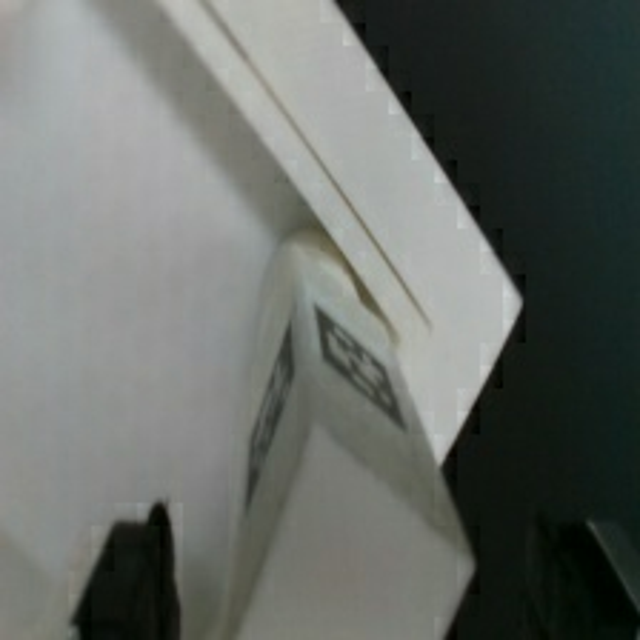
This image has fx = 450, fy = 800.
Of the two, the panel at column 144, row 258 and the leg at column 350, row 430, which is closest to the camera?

the leg

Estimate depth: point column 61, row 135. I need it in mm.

about 141 millimeters

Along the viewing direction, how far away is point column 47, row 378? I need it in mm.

about 153 millimeters

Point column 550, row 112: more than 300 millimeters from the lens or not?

no

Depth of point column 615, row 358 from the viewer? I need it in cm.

about 17.6 centimeters

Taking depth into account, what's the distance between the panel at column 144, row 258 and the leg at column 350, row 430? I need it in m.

about 0.102 meters

